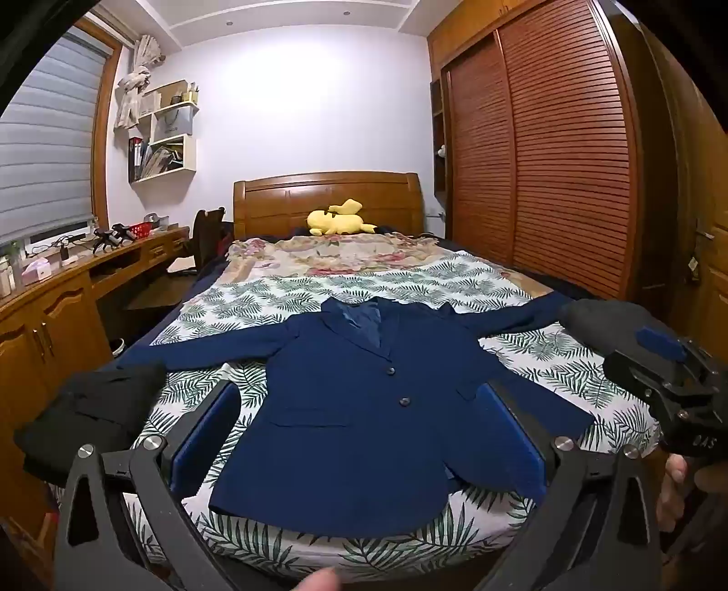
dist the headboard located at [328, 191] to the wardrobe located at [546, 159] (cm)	145
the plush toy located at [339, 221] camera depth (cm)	177
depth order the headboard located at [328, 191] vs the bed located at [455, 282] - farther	headboard
